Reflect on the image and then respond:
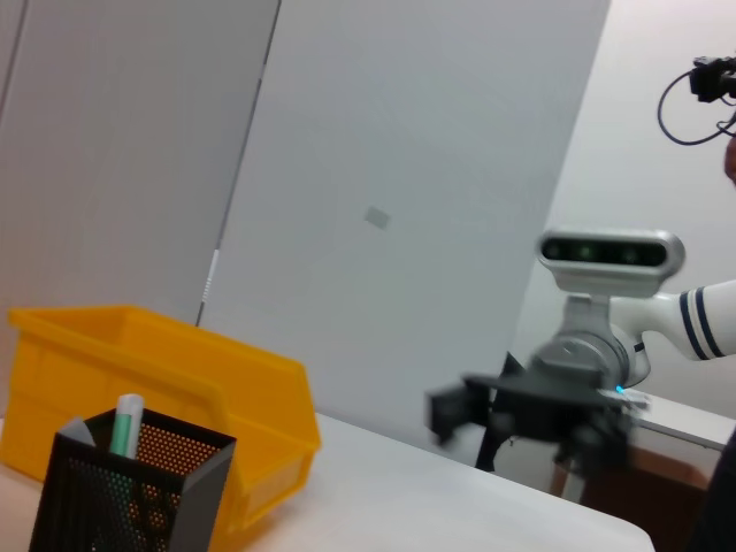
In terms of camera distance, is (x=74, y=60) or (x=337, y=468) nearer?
(x=74, y=60)

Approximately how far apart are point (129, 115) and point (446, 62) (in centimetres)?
39.1

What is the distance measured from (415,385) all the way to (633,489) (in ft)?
5.755

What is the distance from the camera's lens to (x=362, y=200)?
894 mm

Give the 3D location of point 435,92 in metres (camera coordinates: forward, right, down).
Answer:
(0.868, 0.092, -0.231)

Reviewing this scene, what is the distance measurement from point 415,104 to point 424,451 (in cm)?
42.7

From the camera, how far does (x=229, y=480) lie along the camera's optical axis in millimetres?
454

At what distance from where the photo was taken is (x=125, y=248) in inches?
29.13

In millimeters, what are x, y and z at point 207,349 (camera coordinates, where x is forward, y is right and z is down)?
(608, -132, 61)

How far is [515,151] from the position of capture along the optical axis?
0.847 metres

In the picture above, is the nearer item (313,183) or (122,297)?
(122,297)

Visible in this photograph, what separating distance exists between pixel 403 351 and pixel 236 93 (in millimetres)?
384

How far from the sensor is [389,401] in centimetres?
89.0

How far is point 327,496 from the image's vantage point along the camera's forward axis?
0.637 meters

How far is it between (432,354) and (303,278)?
196 millimetres

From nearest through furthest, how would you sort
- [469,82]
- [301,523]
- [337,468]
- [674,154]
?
[301,523], [337,468], [469,82], [674,154]

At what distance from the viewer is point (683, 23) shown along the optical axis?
2539 millimetres

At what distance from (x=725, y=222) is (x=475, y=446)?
2070 millimetres

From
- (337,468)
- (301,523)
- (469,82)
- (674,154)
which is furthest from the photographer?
(674,154)

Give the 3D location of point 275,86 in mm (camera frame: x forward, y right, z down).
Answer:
(922, -111, -252)

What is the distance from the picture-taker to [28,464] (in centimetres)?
52.7

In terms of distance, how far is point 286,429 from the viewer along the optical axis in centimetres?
58.4

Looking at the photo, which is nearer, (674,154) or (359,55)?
(359,55)
